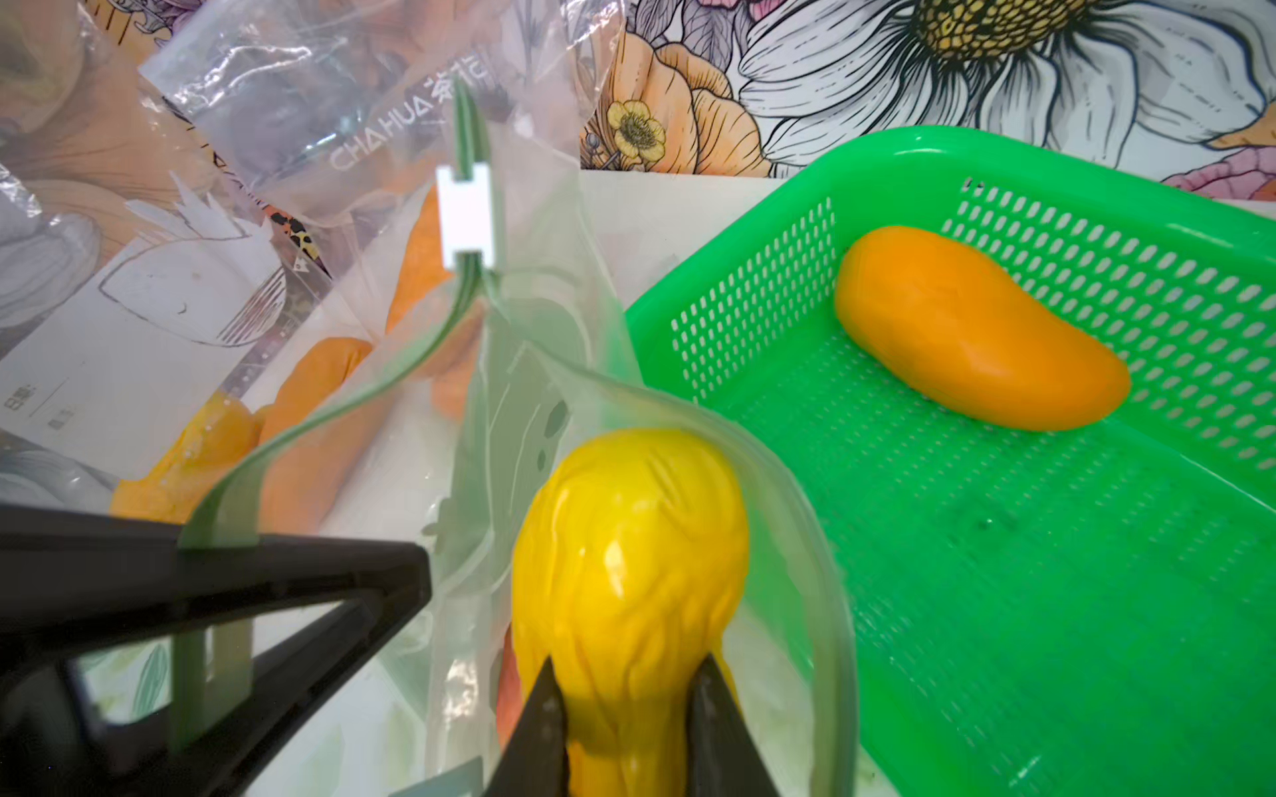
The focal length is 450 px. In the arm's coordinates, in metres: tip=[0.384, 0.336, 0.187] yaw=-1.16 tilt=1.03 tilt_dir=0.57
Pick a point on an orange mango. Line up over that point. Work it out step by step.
Orange mango: at (967, 331)
Going straight down, the gripper lands at: (628, 671)
Gap right in the image ≈ 0.150 m
Gap up in the image ≈ 0.149 m
Image right, in the arm's axes = (cos(yaw), sin(yaw)) = (cos(-1.16), sin(-1.16)) = (0.399, -0.917)
Image up, in the arm's axes = (-sin(yaw), cos(yaw)) = (0.917, 0.399)
Move = gap right · image right + gap up · image up = 0.150 · (0.399, -0.917) + 0.149 · (0.917, 0.399) = (0.196, -0.078) m
Goal = tip + move = (0.384, 0.336) + (0.196, -0.078) = (0.580, 0.258) m
Distance to move = √(0.196² + (-0.078)²) = 0.211 m
Lined up already (within 0.02 m)? 0.211 ≥ 0.02, so no
